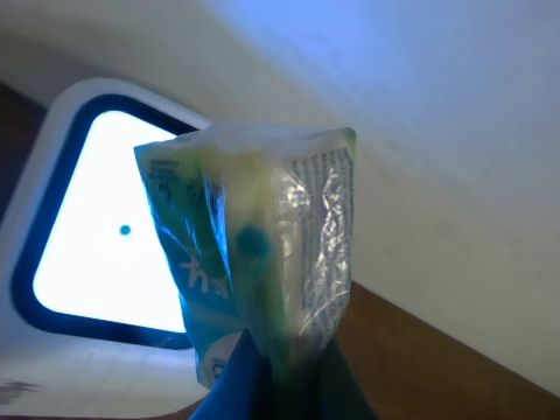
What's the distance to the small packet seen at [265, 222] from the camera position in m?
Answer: 0.064 m
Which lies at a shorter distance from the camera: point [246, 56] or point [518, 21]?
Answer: Point [518, 21]
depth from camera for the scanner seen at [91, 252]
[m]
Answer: 0.132 m
